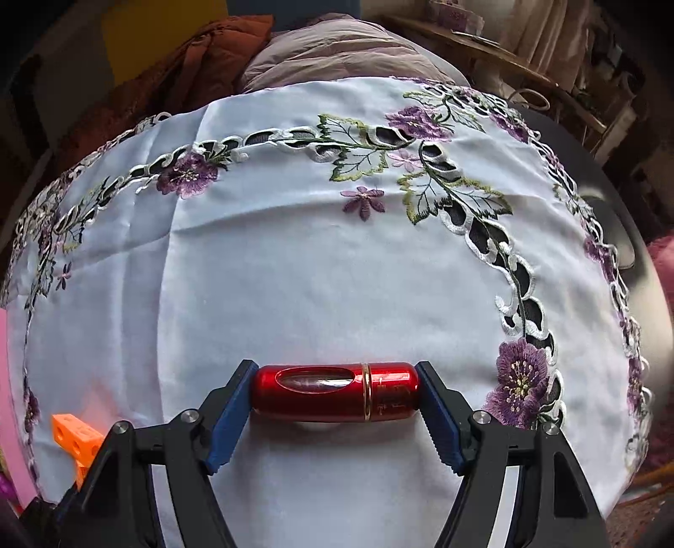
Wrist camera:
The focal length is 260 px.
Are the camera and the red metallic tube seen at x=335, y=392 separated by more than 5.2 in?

no

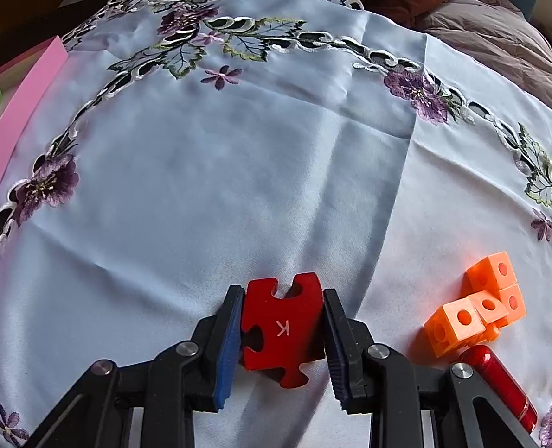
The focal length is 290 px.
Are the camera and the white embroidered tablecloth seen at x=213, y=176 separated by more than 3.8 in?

yes

